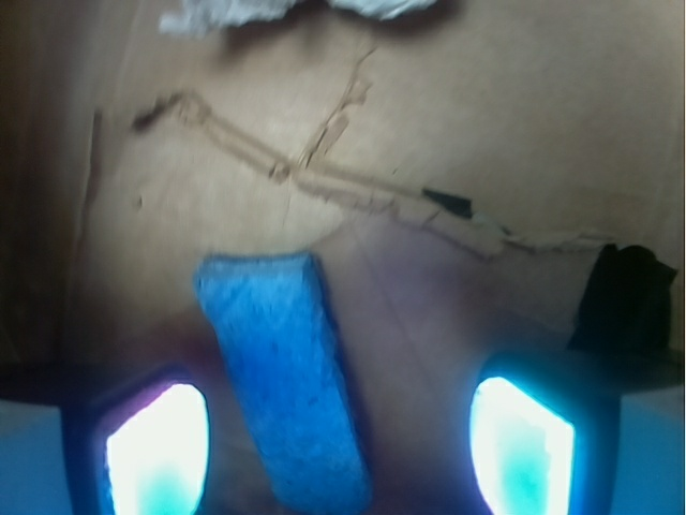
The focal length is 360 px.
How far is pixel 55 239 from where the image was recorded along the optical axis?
100mm

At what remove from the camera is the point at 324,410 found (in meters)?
0.088

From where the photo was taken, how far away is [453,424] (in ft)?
0.329

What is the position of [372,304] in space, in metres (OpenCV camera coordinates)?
(0.013, 0.011, 0.098)

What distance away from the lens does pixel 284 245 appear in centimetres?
9.8

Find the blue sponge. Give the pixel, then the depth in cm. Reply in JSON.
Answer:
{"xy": [285, 376], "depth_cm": 8.7}

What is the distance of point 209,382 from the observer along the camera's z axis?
10.5 centimetres

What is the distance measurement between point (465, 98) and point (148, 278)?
0.102m

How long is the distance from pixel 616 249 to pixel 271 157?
9.7cm

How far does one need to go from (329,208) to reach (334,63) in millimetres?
38

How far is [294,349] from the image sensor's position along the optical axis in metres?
0.086

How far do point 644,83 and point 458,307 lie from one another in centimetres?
8.0

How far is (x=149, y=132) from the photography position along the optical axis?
0.316ft

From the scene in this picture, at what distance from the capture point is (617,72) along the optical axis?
85mm

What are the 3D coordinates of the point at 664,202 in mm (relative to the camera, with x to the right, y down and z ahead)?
(93, -17, 88)
